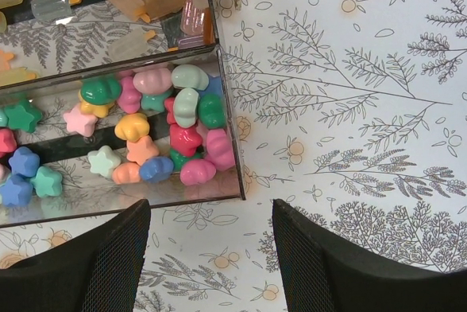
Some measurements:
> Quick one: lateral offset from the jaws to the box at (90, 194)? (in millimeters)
Should be 94 millimeters to the left.
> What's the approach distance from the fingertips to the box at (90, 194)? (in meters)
Roughly 0.056 meters.
